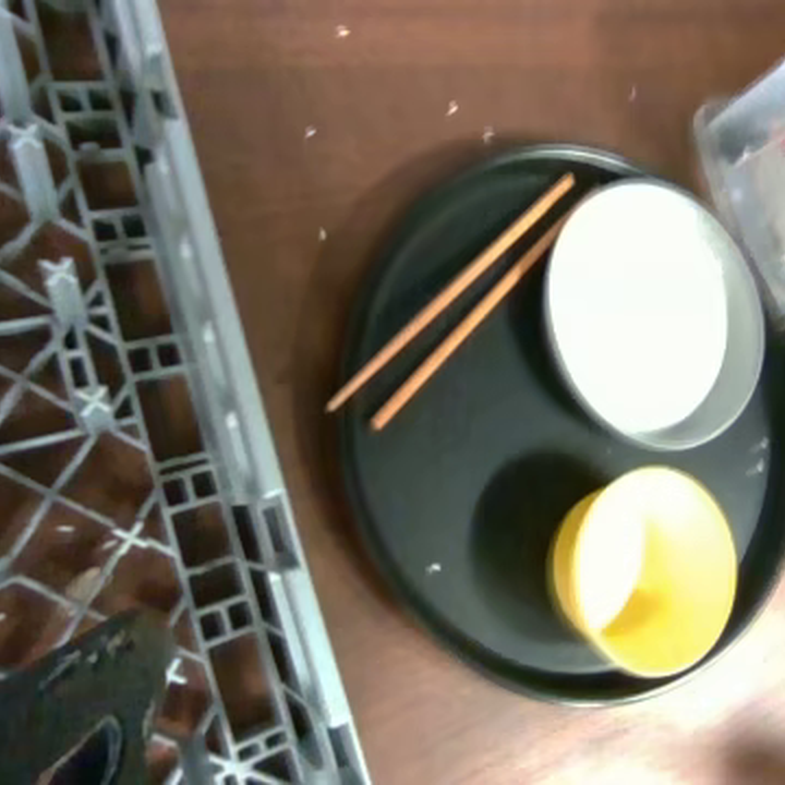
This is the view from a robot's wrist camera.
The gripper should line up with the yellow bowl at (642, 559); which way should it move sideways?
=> right
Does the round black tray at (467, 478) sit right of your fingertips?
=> No.
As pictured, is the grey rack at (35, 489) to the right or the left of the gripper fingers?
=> left
